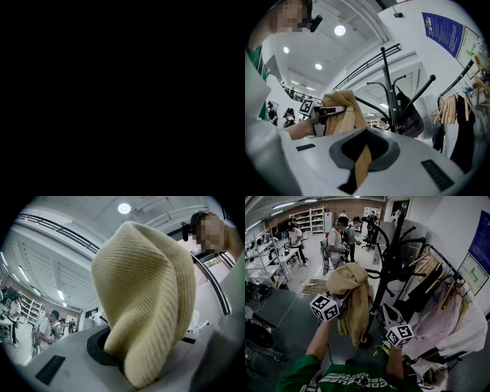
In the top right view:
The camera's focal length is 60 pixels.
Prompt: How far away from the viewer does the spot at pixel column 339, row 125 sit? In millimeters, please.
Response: 184mm

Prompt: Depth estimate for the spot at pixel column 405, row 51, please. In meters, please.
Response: 0.951m

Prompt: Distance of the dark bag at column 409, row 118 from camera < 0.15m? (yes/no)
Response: No

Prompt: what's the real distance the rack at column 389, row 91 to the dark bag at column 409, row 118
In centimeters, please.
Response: 21.2cm

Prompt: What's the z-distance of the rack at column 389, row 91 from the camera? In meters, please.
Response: 0.276m

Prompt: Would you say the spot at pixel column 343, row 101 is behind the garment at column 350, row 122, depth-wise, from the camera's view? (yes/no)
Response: Yes

